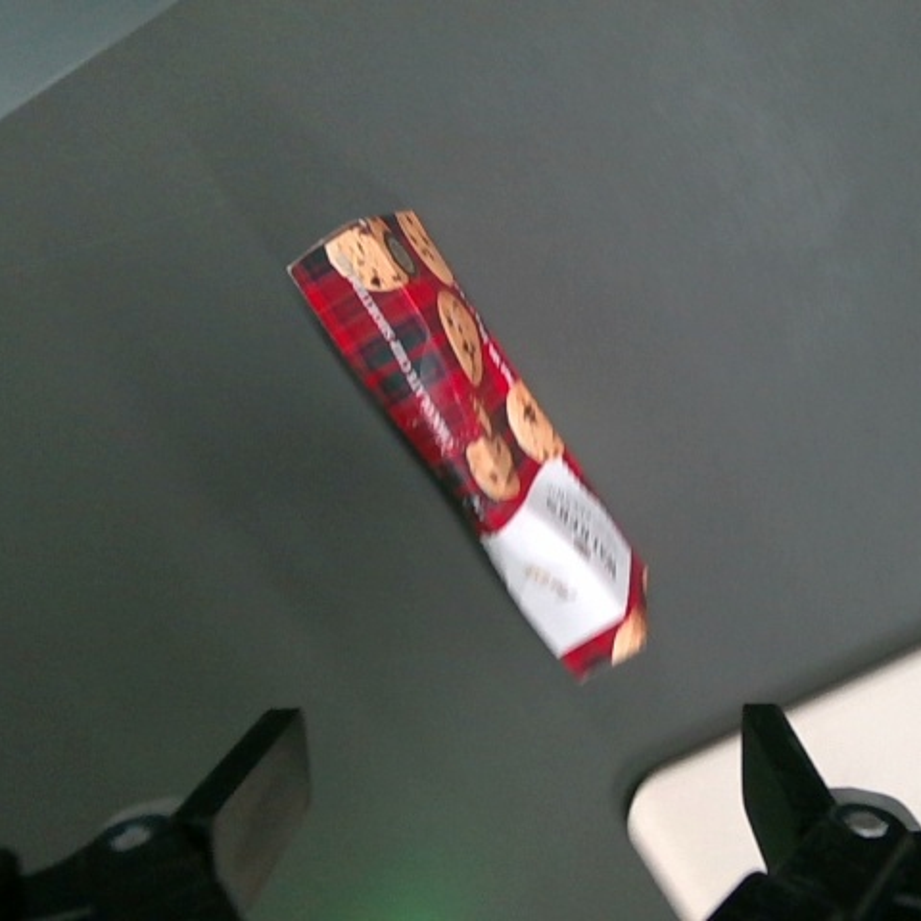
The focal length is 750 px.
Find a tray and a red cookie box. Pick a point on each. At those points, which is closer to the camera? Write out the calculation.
Tray: pixel (904, 756), depth ≈ 48.1 cm
Red cookie box: pixel (467, 434), depth ≈ 33.7 cm
Compare the depths: 33.7 < 48.1
Closer: red cookie box
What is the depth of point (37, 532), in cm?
43.8
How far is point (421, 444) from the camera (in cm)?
33.5
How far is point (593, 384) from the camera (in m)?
0.415
